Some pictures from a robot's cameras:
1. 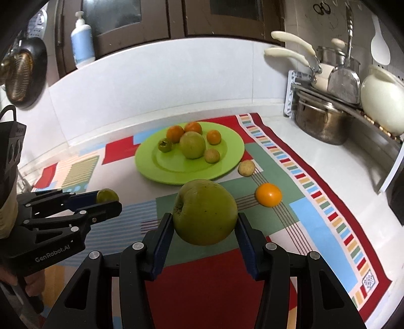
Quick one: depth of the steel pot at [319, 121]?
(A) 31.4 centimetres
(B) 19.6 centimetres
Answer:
A
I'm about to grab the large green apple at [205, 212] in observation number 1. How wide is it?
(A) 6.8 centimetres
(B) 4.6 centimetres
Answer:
B
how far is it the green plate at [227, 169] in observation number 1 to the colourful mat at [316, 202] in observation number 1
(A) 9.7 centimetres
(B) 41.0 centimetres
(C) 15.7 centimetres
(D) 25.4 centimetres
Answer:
C
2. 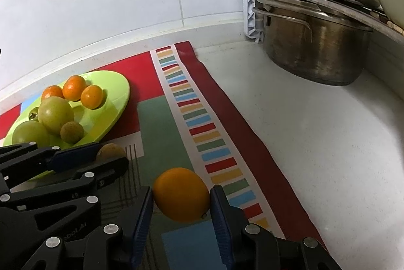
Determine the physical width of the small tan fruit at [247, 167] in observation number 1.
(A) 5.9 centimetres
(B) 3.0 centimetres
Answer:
B
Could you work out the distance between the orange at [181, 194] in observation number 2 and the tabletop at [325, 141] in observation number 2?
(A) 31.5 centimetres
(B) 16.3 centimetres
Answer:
B
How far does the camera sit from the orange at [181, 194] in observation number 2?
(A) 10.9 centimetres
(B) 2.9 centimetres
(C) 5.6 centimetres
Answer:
A
